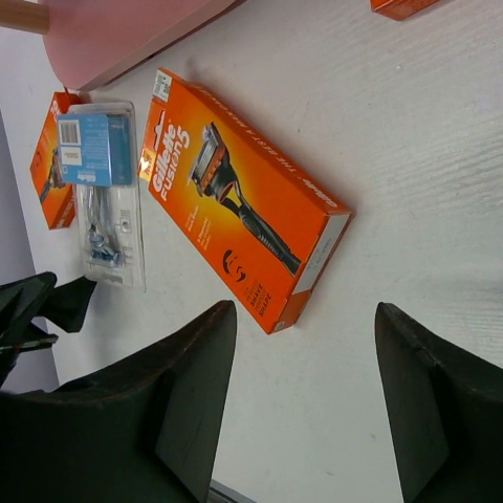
> How much further along its pointing direction must the tool tip go to reach the level of the orange pack at pixel (x=264, y=224)? Give it in m.
0.094
> Which way is the orange pack at pixel (x=264, y=224) from the gripper, left or right?
left
